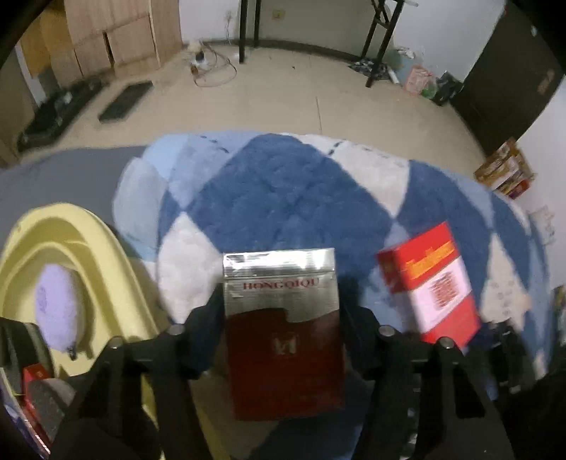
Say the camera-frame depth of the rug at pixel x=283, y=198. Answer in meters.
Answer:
0.173 meters
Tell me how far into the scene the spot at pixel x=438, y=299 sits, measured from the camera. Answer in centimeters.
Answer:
11.5 centimeters
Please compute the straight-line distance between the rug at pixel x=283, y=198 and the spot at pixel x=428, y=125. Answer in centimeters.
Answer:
143.5 centimeters
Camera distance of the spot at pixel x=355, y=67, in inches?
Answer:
45.1 inches
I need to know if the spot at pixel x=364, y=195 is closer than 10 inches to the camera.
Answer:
Yep
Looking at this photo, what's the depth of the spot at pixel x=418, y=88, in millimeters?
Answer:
1134 millimeters
